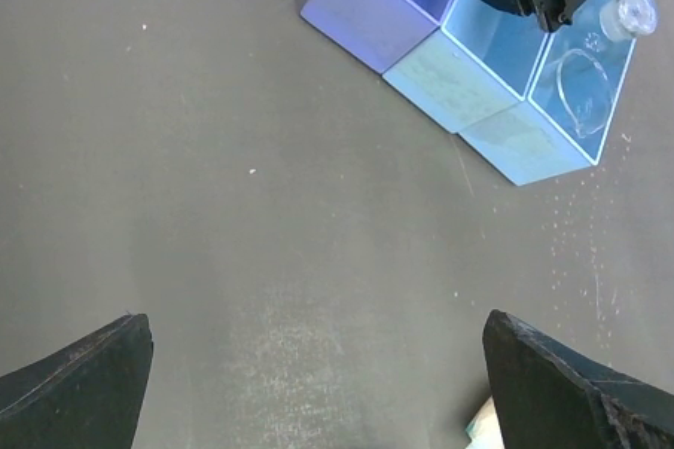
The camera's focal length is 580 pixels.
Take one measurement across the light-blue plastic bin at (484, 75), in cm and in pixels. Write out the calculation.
Real size ~ 16.6 cm
Edge pixels: (405, 95), (623, 78)
Apparent size = sqrt((623 - 405)**2 + (95 - 78)**2) = 219 px
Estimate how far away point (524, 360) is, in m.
0.12
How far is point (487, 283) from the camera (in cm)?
42.9
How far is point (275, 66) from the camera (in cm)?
38.1
